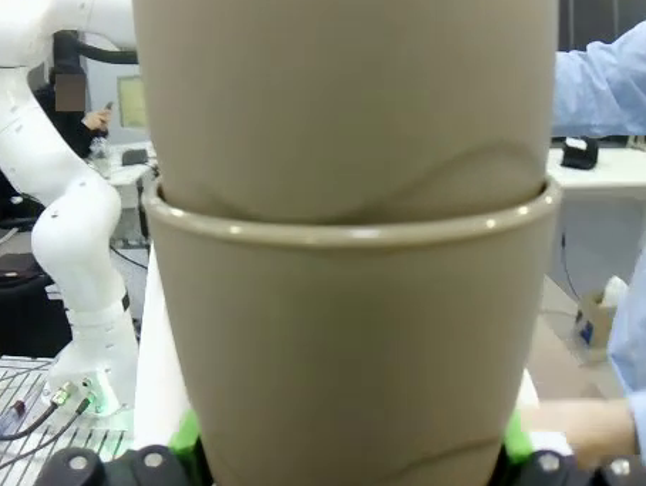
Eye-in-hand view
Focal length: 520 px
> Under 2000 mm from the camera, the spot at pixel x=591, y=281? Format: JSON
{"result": false}
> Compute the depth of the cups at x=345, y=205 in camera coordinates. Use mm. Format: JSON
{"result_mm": 65}
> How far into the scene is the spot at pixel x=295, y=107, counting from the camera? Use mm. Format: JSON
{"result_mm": 61}
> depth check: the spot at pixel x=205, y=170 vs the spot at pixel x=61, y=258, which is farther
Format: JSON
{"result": "spot at pixel x=61, y=258"}
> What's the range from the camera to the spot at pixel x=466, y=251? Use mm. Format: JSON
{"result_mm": 66}
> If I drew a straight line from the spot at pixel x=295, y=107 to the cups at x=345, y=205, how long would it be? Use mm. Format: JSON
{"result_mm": 14}
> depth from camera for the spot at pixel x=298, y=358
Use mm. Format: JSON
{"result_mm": 72}
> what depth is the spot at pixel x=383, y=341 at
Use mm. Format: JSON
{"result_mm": 69}
